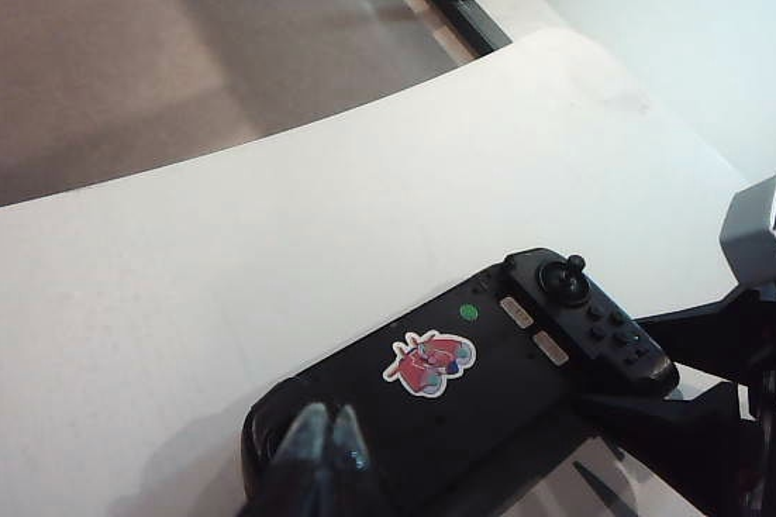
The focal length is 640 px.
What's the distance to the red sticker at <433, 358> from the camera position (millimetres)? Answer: 320
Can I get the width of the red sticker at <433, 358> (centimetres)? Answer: 4
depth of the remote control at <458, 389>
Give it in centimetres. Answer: 31
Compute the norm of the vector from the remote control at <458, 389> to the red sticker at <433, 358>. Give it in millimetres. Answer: 19
